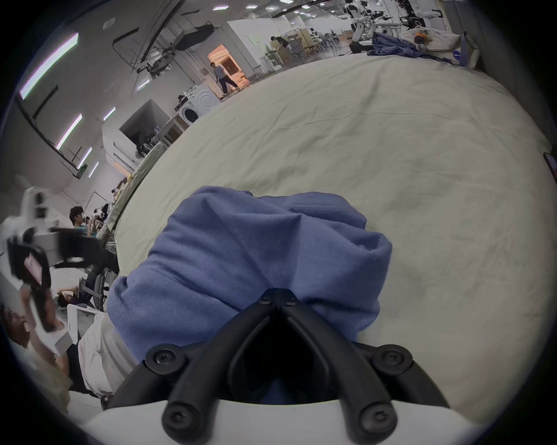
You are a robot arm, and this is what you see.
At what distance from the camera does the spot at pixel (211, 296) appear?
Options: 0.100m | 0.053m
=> 0.100m
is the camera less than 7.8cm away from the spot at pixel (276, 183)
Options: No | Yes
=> No
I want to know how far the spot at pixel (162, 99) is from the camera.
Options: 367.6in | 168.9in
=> 168.9in
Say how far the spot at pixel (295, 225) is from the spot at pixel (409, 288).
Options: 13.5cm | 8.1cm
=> 8.1cm
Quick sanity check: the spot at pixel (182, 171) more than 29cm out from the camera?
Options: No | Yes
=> Yes
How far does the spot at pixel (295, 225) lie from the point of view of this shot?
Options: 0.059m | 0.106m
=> 0.106m
